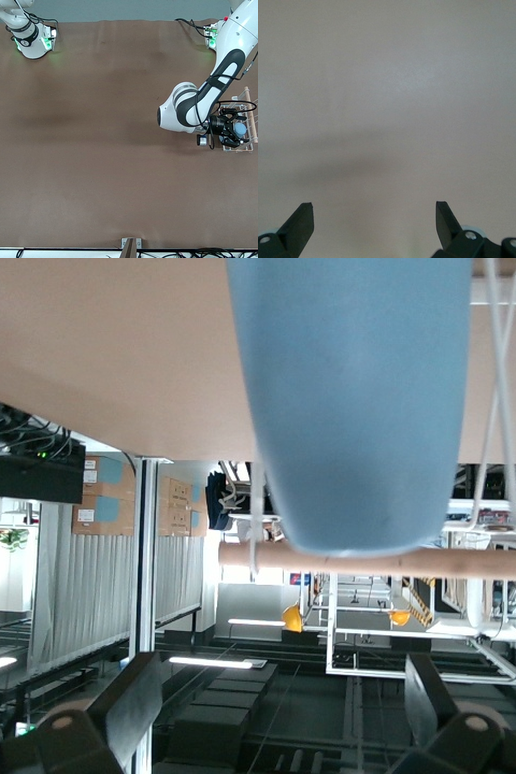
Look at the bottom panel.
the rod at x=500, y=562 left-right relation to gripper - Right
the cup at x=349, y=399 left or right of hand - Right
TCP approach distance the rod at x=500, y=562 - 0.7 inches
